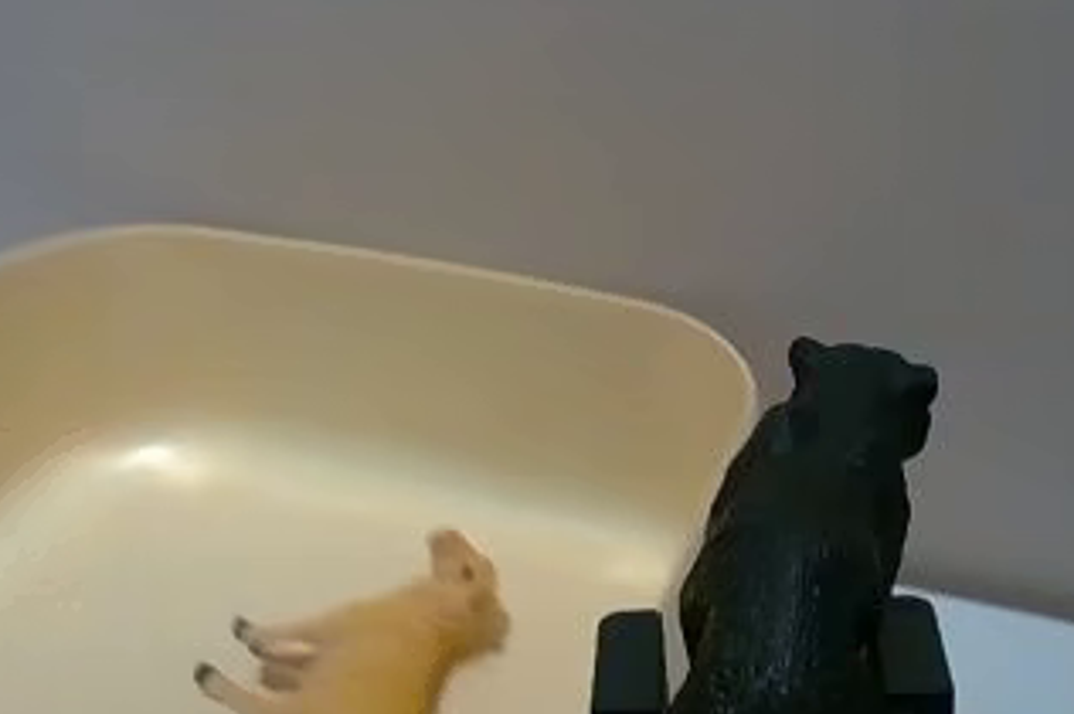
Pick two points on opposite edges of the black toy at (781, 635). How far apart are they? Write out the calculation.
Actual size ≈ 2.5 cm
Edge pixels: (677, 620), (879, 651)
Size in pixels = √((879 − 677)² + (651 − 620)²) = 204 px
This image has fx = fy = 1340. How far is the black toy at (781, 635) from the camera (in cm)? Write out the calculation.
Depth = focal length × actual size / size in pixels = 1340 × 2.5 / 204 = 16.4 cm
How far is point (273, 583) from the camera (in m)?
0.40
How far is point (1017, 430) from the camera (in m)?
0.37
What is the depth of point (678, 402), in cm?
38.6
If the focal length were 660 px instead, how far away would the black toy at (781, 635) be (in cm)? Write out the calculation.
Depth = focal length × actual size / size in pixels = 660 × 2.5 / 204 = 8.1 cm
